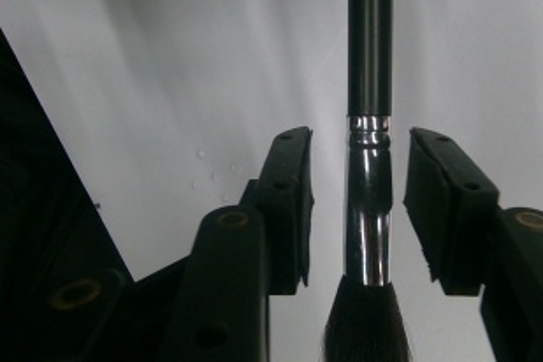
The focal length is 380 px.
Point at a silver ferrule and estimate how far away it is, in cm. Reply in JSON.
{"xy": [368, 164], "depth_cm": 9.0}
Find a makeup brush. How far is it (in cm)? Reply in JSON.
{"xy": [359, 297], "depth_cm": 9.1}
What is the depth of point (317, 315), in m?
0.19
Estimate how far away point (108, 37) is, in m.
0.15
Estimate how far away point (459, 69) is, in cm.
15.7
